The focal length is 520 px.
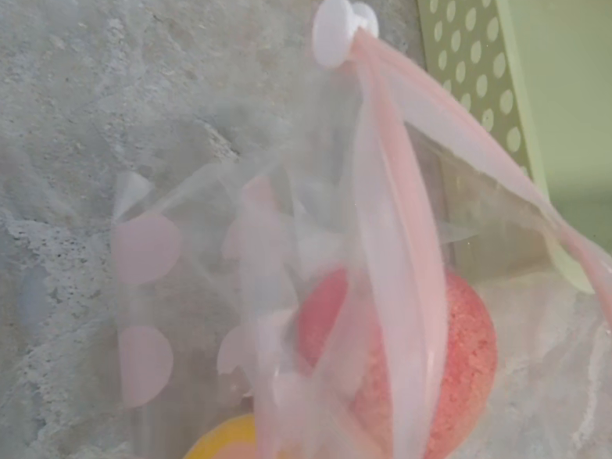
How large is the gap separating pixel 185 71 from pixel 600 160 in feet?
0.76

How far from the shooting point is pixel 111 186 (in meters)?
0.23

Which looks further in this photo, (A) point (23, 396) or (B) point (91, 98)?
(B) point (91, 98)

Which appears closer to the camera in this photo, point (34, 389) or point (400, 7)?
point (34, 389)

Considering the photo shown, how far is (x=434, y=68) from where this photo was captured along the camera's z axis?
25.9cm

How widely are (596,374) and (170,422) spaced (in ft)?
0.68

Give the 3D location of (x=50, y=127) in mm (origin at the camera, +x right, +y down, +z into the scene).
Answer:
(-98, -38, 228)

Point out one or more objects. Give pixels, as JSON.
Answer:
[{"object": "clear zip-top bag", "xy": [304, 279]}, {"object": "white slider", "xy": [336, 30]}]

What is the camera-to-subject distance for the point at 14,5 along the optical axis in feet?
0.77

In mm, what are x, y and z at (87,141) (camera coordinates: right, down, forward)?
(-85, -33, 229)

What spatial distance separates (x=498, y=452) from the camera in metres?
0.24

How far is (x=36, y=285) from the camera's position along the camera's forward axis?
0.21m

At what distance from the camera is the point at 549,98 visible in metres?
0.29

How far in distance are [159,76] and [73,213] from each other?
0.07 meters

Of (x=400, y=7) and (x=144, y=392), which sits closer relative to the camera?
(x=144, y=392)

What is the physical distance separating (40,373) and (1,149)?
8.0cm

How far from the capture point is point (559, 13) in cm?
30.6

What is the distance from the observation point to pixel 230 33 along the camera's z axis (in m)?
0.25
